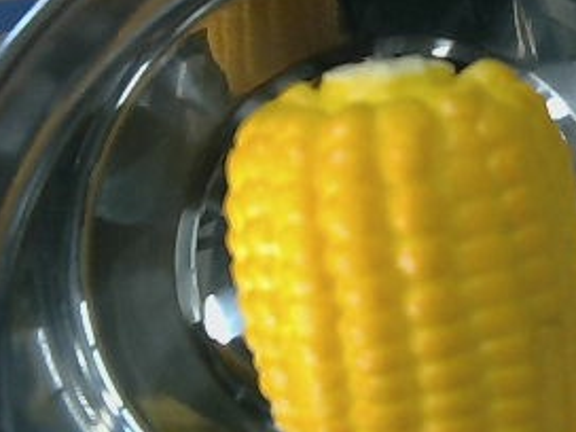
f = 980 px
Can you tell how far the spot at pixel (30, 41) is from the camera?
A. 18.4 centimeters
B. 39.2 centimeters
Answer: A
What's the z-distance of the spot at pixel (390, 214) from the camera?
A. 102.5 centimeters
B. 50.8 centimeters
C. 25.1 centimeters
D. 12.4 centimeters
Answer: D
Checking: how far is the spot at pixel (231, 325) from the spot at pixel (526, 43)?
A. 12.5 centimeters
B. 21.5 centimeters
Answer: A
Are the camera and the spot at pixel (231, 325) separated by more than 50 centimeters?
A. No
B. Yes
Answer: A
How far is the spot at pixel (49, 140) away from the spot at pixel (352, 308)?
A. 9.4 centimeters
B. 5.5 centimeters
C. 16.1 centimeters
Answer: A
